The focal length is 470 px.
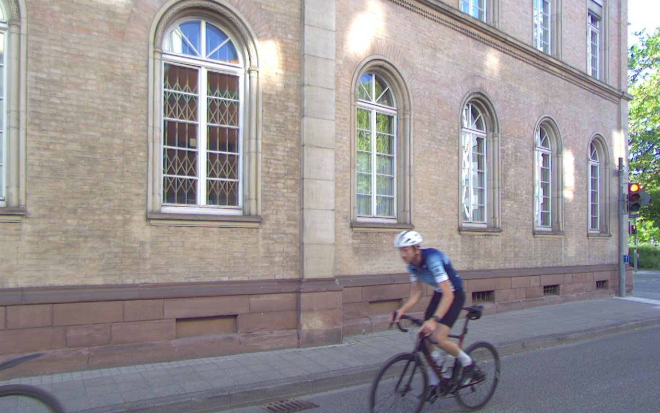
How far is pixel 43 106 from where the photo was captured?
5300 mm

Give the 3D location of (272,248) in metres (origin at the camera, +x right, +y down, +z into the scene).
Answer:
(-0.83, 0.58, 6.70)

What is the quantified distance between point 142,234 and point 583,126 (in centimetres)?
1274

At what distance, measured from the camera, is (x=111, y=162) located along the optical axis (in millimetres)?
5658

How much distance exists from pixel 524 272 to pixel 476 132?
339 cm

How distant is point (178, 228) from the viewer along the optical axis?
6.04 metres

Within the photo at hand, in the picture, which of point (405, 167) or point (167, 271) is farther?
point (405, 167)

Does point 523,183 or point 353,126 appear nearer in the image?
point 353,126

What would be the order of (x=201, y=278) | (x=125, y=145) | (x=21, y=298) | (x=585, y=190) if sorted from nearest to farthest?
1. (x=21, y=298)
2. (x=125, y=145)
3. (x=201, y=278)
4. (x=585, y=190)

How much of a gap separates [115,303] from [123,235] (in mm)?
804

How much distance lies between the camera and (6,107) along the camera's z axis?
511cm

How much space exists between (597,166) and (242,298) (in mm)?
12753

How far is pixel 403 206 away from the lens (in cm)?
888

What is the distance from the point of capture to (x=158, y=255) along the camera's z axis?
589cm

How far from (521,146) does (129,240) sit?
9.37 meters

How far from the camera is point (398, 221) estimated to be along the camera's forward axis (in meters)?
8.63

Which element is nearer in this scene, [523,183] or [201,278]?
[201,278]

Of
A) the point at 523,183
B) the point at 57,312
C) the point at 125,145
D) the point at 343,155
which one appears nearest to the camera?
the point at 57,312

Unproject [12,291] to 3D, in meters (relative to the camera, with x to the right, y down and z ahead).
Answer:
(-1.97, 0.50, 2.80)

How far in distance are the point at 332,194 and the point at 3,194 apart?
4.48 metres

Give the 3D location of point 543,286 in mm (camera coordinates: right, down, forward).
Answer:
(5500, 2009, 12441)

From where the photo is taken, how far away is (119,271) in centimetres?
562

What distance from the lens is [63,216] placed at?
17.5 feet
